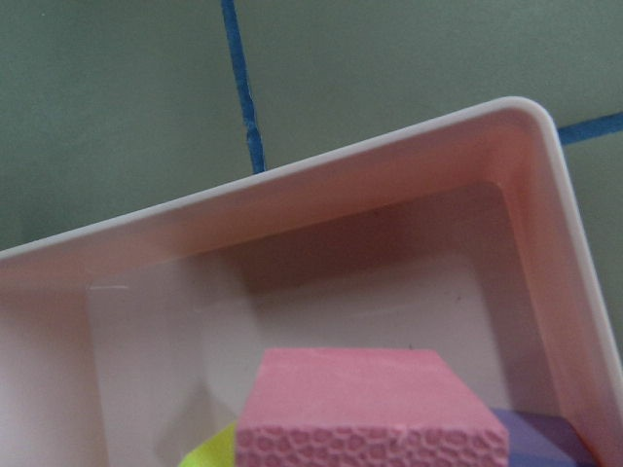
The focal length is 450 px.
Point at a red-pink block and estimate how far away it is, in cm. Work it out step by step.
Position in the image: (325, 408)
Edges: (244, 407), (486, 407)
Apparent size = 486 - 244 = 242 px
Real size ≈ 5.3 cm
Distance from the camera = focal length · real size / apparent size = 450 · 5.3 / 242 = 9.9 cm
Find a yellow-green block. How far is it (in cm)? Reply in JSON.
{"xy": [215, 452], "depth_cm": 25.6}
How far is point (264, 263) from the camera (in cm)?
29.7
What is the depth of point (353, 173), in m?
0.195
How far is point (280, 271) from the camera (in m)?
0.293
